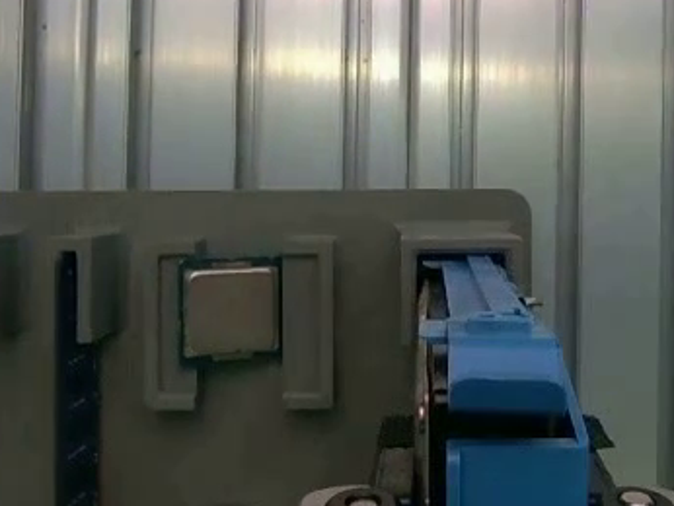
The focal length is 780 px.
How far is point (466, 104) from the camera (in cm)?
29.1
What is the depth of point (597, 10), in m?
0.293
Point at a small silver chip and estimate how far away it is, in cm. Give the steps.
Position in the image: (228, 298)
Edges: (184, 312), (277, 312)
Apparent size = 277 − 184 = 93 px
Actual size ≈ 3.2 cm
Depth = focal length × actual size ÷ apparent size = 780 × 3.2 ÷ 93 = 26.8 cm
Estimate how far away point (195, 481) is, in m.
0.274
